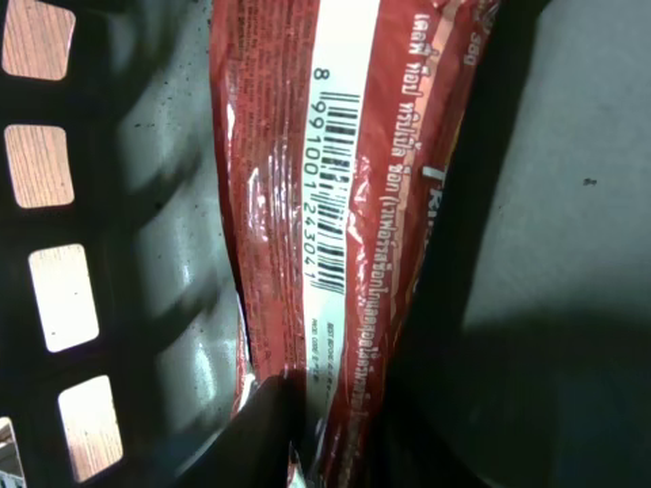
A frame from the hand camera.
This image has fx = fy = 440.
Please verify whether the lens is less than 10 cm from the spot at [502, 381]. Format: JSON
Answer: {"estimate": true}
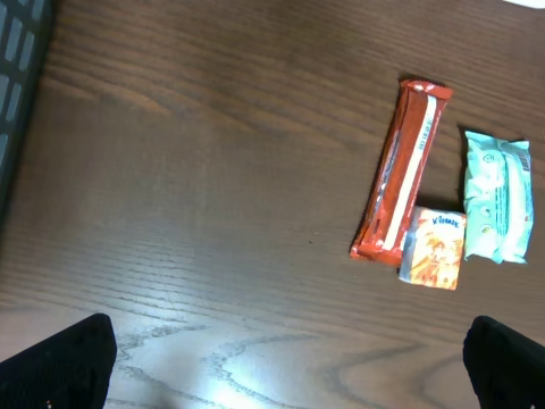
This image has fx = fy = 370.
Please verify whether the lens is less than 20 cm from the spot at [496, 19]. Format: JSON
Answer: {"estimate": false}
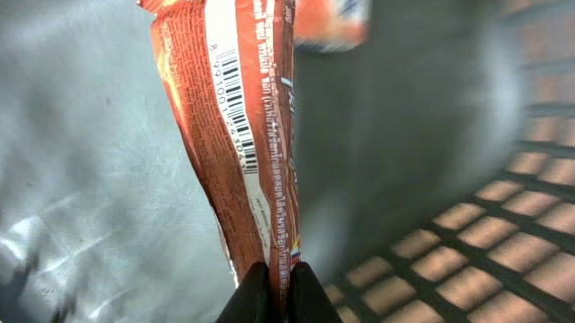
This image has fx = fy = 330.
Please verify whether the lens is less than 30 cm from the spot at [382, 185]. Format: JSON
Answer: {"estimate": true}
